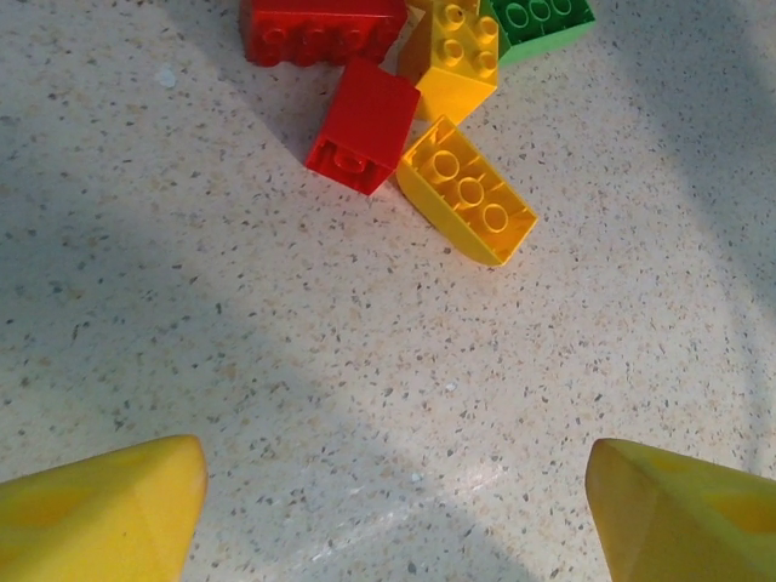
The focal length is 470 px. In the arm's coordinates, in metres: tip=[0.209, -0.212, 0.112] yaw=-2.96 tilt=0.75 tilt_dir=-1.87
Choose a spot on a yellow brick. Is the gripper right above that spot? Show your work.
Yellow brick: pixel (472, 195)
Spot straight below the gripper: (293, 420)
Gap right in the image ≈ 0.072 m
Gap up in the image ≈ 0.097 m
Image right, in the arm's axes = (cos(yaw), sin(yaw)) = (cos(-2.96), sin(-2.96)) = (-0.984, -0.181)
Image up, in the arm's axes = (-sin(yaw), cos(yaw)) = (0.181, -0.984)
Move = gap right * image right + gap up * image up = 0.072 * (-0.984, -0.181) + 0.097 * (0.181, -0.984) = (-0.053, -0.108) m
New position = tip + move = (0.209, -0.212) + (-0.053, -0.108) = (0.156, -0.320) m
Distance to move = sqrt((-0.053)^2 + (-0.108)^2) = 0.120 m
Lined up (within 0.02 m)? 0.120 >= 0.02, so no
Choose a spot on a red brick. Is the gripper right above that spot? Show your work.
Red brick: pixel (365, 125)
Spot straight below the gripper: (293, 420)
Gap right in the image ≈ 0.016 m
Gap up in the image ≈ 0.112 m
Image right, in the arm's axes = (cos(yaw), sin(yaw)) = (cos(-2.96), sin(-2.96)) = (-0.984, -0.181)
Image up, in the arm's axes = (-sin(yaw), cos(yaw)) = (0.181, -0.984)
Move = gap right * image right + gap up * image up = 0.016 * (-0.984, -0.181) + 0.112 * (0.181, -0.984) = (0.005, -0.113) m
New position = tip + move = (0.209, -0.212) + (0.005, -0.113) = (0.214, -0.325) m
Distance to move = sqrt(0.005^2 + (-0.113)^2) = 0.113 m
Lined up (within 0.02 m)? 0.113 >= 0.02, so no
